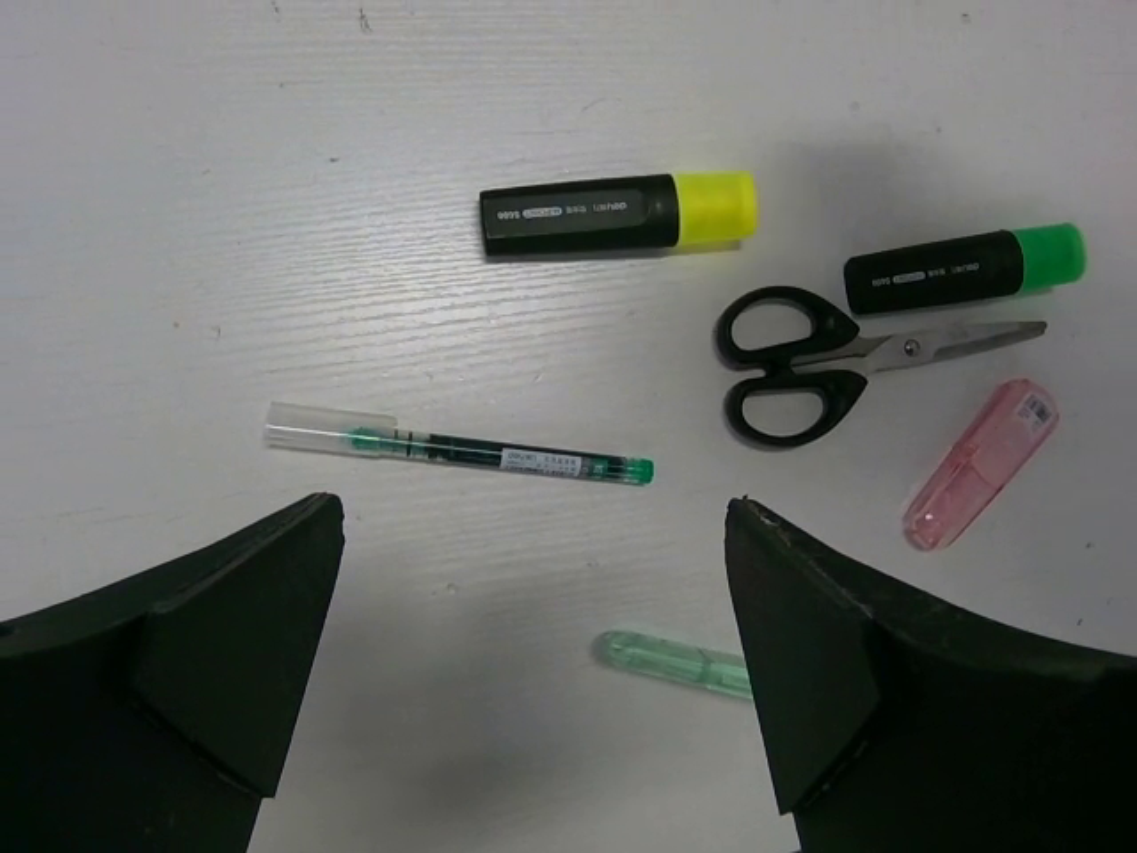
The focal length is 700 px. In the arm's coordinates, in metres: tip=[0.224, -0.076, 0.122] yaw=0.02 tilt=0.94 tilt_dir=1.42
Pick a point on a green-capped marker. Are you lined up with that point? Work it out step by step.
Green-capped marker: at (963, 269)
Where the gripper would land if lowered straight down: (476, 489)
Offset right in the image ≈ 0.198 m
Offset up in the image ≈ 0.088 m
Image right, in the arm's axes = (cos(yaw), sin(yaw)) = (cos(0.02), sin(0.02)) = (1.000, 0.020)
Image up, in the arm's axes = (-sin(yaw), cos(yaw)) = (-0.020, 1.000)
Move = offset right × image right + offset up × image up = 0.198 × (1.000, 0.020) + 0.088 × (-0.020, 1.000) = (0.196, 0.092) m
Target = tip + move = (0.224, -0.076) + (0.196, 0.092) = (0.420, 0.016) m
Distance to move = √(0.196² + 0.092²) = 0.217 m
Lined up (within 0.02 m)? 0.217 ≥ 0.02, so no
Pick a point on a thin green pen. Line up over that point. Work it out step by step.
Thin green pen: at (461, 446)
Where the gripper would land if lowered straight down: (476, 489)
Offset right in the image ≈ -0.006 m
Offset up in the image ≈ 0.015 m
Image right, in the arm's axes = (cos(yaw), sin(yaw)) = (cos(0.02), sin(0.02)) = (1.000, 0.020)
Image up, in the arm's axes = (-sin(yaw), cos(yaw)) = (-0.020, 1.000)
Move = offset right × image right + offset up × image up = -0.006 × (1.000, 0.020) + 0.015 × (-0.020, 1.000) = (-0.006, 0.015) m
Target = tip + move = (0.224, -0.076) + (-0.006, 0.015) = (0.218, -0.061) m
Distance to move = √((-0.006)² + 0.015²) = 0.016 m
Already lined up (within 0.02 m)? 0.016 < 0.02, so yes
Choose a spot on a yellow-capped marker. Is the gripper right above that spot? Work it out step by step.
Yellow-capped marker: at (617, 212)
Where the gripper would land if lowered straight down: (476, 489)
Offset right in the image ≈ 0.050 m
Offset up in the image ≈ 0.101 m
Image right, in the arm's axes = (cos(yaw), sin(yaw)) = (cos(0.02), sin(0.02)) = (1.000, 0.020)
Image up, in the arm's axes = (-sin(yaw), cos(yaw)) = (-0.020, 1.000)
Move = offset right × image right + offset up × image up = 0.050 × (1.000, 0.020) + 0.101 × (-0.020, 1.000) = (0.048, 0.102) m
Target = tip + move = (0.224, -0.076) + (0.048, 0.102) = (0.272, 0.026) m
Distance to move = √(0.048² + 0.102²) = 0.113 m
Lined up (within 0.02 m)? 0.113 ≥ 0.02, so no
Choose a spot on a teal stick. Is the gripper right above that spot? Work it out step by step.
Teal stick: at (670, 663)
Where the gripper would land if lowered straight down: (476, 489)
Offset right in the image ≈ 0.070 m
Offset up in the image ≈ -0.064 m
Image right, in the arm's axes = (cos(yaw), sin(yaw)) = (cos(0.02), sin(0.02)) = (1.000, 0.020)
Image up, in the arm's axes = (-sin(yaw), cos(yaw)) = (-0.020, 1.000)
Move = offset right × image right + offset up × image up = 0.070 × (1.000, 0.020) + (-0.064) × (-0.020, 1.000) = (0.071, -0.063) m
Target = tip + move = (0.224, -0.076) + (0.071, -0.063) = (0.295, -0.139) m
Distance to move = √(0.071² + (-0.063)²) = 0.095 m
Lined up (within 0.02 m)? 0.095 ≥ 0.02, so no
